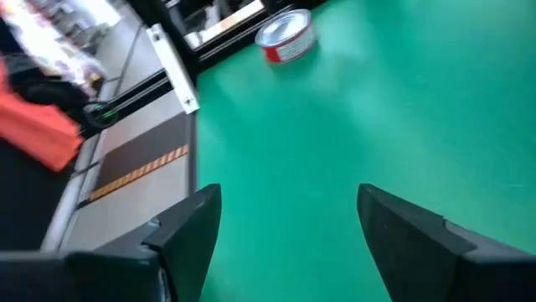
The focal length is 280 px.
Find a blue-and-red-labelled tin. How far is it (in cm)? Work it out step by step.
Pixel: (286, 38)
Edge pixels: (263, 49), (311, 24)
Size in pixels = √((311 − 263)² + (49 − 24)²) = 54 px
Real size ≈ 7.7 cm
Distance = focal length × real size ÷ size in pixels = 280 × 7.7 ÷ 54 = 39.9 cm
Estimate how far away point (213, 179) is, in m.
0.34
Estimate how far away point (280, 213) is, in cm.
26.3
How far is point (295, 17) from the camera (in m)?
0.41
